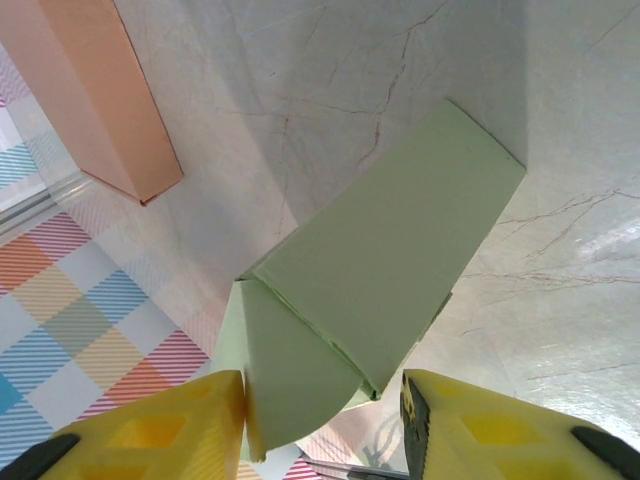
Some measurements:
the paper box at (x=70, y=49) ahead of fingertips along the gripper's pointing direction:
185 millimetres
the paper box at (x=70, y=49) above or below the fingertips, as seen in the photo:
above
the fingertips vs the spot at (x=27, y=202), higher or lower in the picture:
lower
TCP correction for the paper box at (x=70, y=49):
146 millimetres to the left, 73 millimetres up
